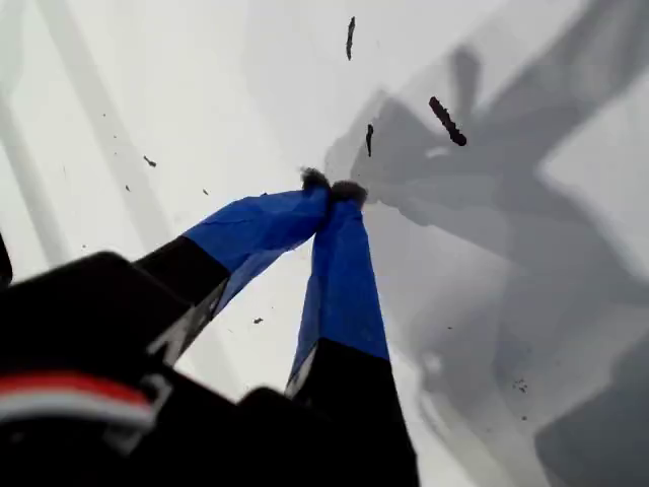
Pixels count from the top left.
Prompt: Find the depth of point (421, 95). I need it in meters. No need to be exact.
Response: 0.12 m.

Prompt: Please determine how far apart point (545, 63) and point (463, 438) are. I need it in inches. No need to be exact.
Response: 4 in.

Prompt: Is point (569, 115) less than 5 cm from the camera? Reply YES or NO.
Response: NO.

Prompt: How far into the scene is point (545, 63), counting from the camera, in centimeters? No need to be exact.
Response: 10 cm.

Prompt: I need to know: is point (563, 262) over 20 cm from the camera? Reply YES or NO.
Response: NO.

